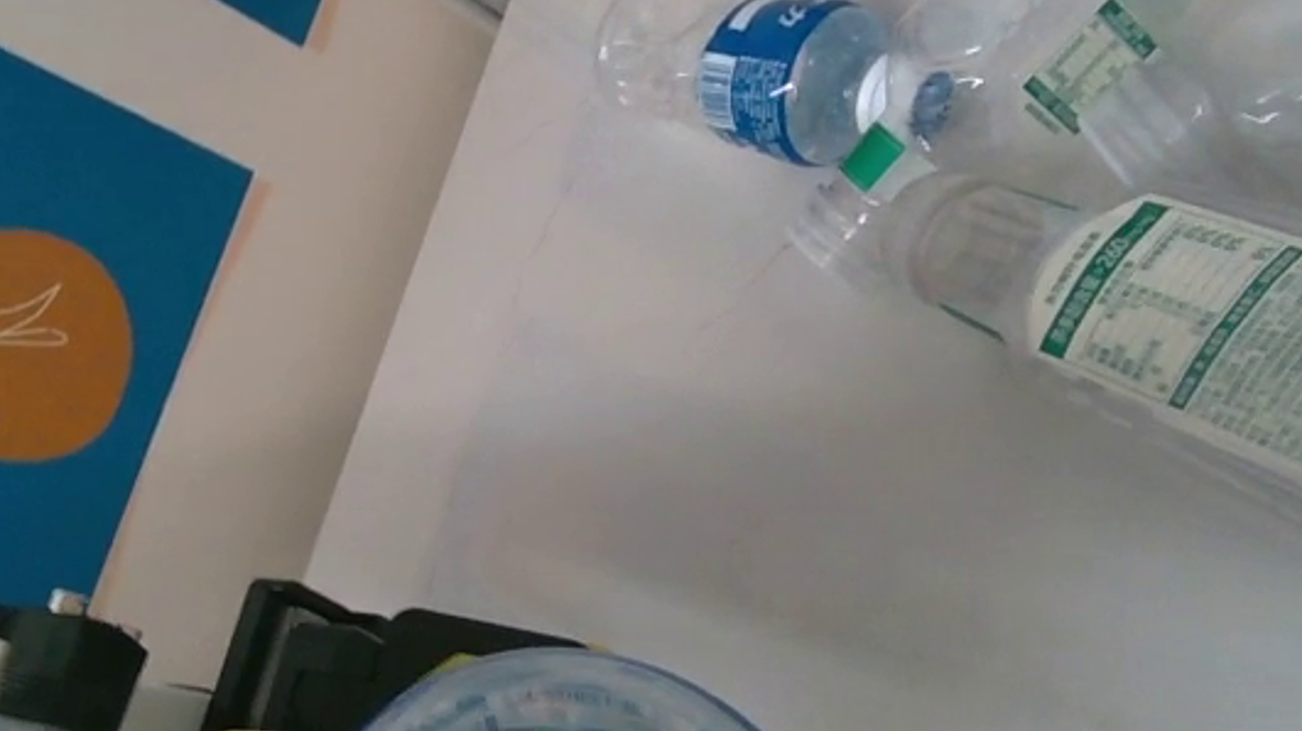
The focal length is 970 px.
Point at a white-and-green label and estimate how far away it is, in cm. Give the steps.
Pixel: (1175, 302)
Opposite edges: (1164, 416), (1238, 221)
Apparent size = √((1238 − 1164)² + (416 − 221)²) = 209 px
Physical size ≈ 4.2 cm
Distance from the camera = focal length × physical size ÷ apparent size = 970 × 4.2 ÷ 209 = 19.5 cm
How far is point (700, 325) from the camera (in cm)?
43.4
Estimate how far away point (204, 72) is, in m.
0.719
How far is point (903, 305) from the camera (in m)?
0.341
